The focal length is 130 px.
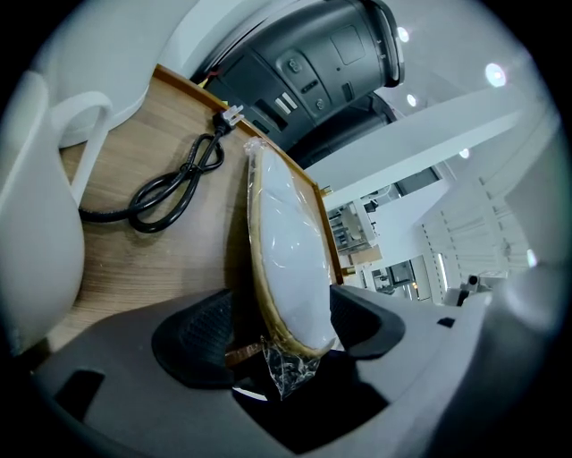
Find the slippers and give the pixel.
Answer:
(287, 260)

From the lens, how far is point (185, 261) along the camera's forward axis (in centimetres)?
8.7

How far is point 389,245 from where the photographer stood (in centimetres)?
349.5

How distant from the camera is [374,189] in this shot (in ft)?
2.303

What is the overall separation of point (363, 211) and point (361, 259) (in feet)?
11.082

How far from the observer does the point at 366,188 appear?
2.221 ft

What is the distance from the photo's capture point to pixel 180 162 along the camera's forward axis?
4.02 inches

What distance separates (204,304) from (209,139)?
0.533 feet

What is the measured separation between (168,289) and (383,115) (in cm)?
125.9

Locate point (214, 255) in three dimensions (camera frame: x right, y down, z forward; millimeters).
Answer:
(-61, 26, 108)

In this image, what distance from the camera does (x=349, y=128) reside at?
0.782 metres

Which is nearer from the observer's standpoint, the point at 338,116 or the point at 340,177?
the point at 340,177

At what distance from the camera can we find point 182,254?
8.7 centimetres

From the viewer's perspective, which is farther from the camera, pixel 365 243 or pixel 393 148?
pixel 365 243

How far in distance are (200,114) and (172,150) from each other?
8.0 cm

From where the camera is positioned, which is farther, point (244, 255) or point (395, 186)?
point (395, 186)

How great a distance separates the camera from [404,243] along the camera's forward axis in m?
3.283

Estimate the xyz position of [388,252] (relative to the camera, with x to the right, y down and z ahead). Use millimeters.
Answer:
(3184, 831, 3521)
